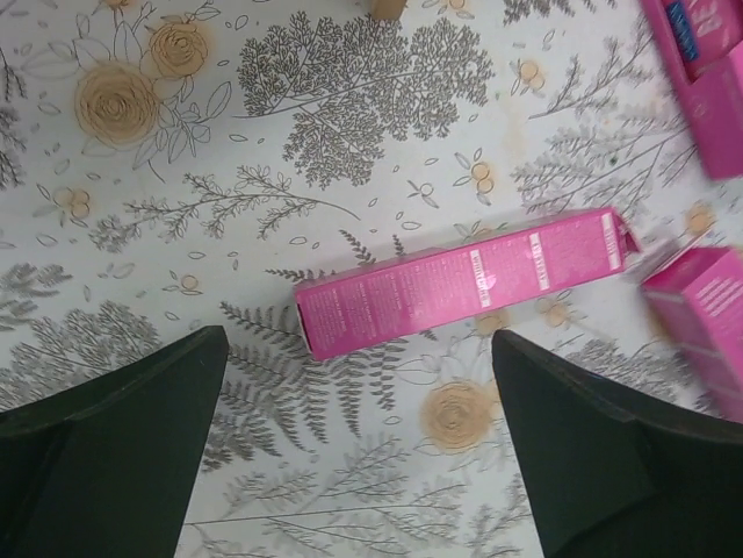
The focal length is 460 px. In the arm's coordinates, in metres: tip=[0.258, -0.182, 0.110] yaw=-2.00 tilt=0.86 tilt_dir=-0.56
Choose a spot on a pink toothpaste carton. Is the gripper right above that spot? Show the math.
Pink toothpaste carton: at (698, 34)
Where the gripper would land: (341, 320)
Error right in the image ~ 0.186 m
Error up in the image ~ 0.147 m
Image right, in the arm's axes = (cos(yaw), sin(yaw)) = (cos(-2.00), sin(-2.00)) = (-0.416, -0.909)
Image up, in the arm's axes = (-sin(yaw), cos(yaw)) = (0.909, -0.416)
Move = error right * image right + error up * image up = 0.186 * (-0.416, -0.909) + 0.147 * (0.909, -0.416) = (0.056, -0.230) m
New position = tip + move = (0.258, -0.182) + (0.056, -0.230) = (0.314, -0.412) m
Length of the move = sqrt(0.056**2 + (-0.230)**2) = 0.237 m
Lined up (within 0.02 m)? 0.237 >= 0.02, so no
